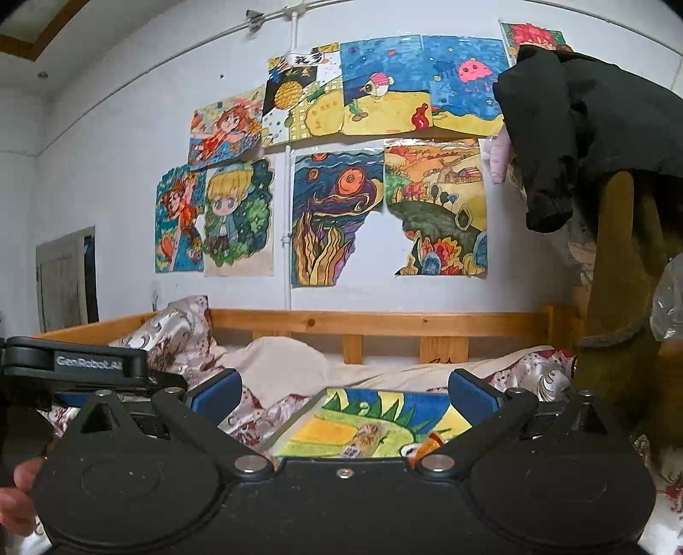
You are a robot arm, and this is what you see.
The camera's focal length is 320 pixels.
- distance from the point at (346,398) to the point at (255,234) (cm): 53
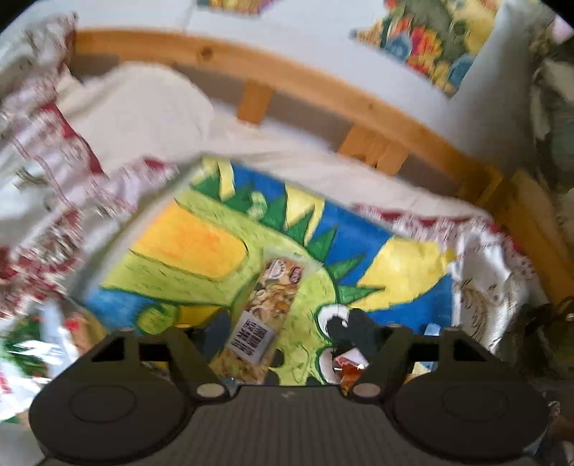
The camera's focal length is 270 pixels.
- distance from the point at (143,256) to the point at (79,312) (cm): 10
